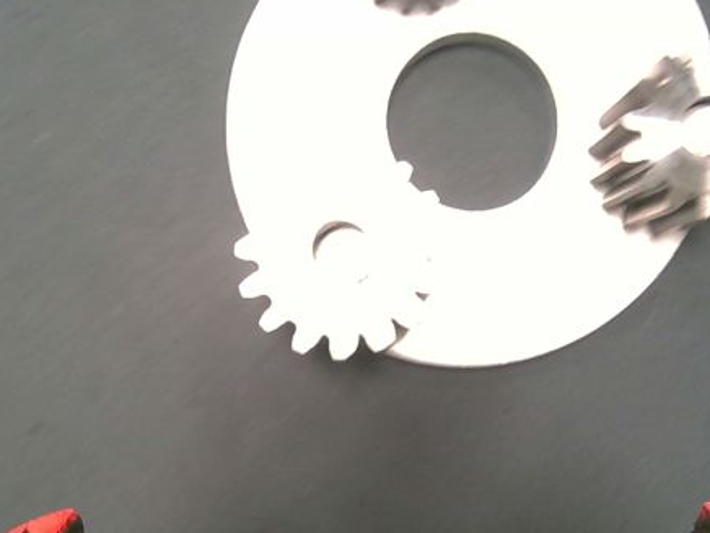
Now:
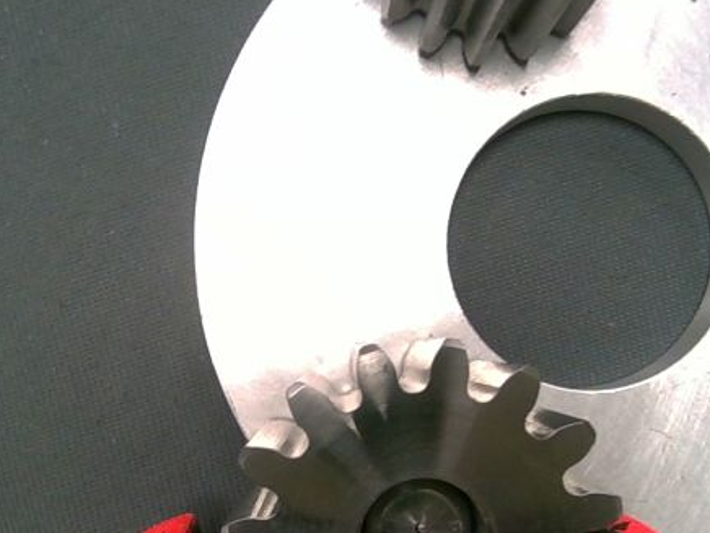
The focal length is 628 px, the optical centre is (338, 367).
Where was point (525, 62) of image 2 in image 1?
[437, 9]
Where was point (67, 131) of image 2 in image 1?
[156, 43]
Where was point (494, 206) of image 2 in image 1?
[416, 100]
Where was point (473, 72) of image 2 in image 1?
[405, 14]
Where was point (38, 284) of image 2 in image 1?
[134, 137]
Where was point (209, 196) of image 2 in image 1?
[242, 84]
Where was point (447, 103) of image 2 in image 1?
[387, 33]
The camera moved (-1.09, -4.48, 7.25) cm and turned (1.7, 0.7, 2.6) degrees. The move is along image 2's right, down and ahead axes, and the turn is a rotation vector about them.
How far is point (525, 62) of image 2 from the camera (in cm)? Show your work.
Match in image 1: (437, 9)
Lens distortion: small
Without the rotation = (437, 9) rotated by (-1.7, -0.7, -2.6) degrees = (412, 30)
Shift in x = 412 - 525 = -113 px
Pixels from centre = 412 - 338 = 74 px
Depth = (focal length * move right - pixels from centre * move ahead) / shift = (628 * (-1.09) - 74 * 7.25) / (-113) = (-684.52 - 536.5) / (-113) = -1221.02 / (-113) = 10.8 cm
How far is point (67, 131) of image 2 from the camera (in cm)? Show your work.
Match in image 1: (156, 43)
Lens distortion: small
Without the rotation = (156, 43) rotated by (-1.7, -0.7, -2.6) degrees = (136, 74)
Shift in x = 136 - 67 = 69 px
Pixels from centre = 136 - 338 = -202 px
Depth = (focal length * move right - pixels from centre * move ahead) / shift = (628 * (-1.09) - (-202) * 7.25) / 69 = (-684.52 - (-1464.5)) / 69 = 779.98 / 69 = 11.3 cm
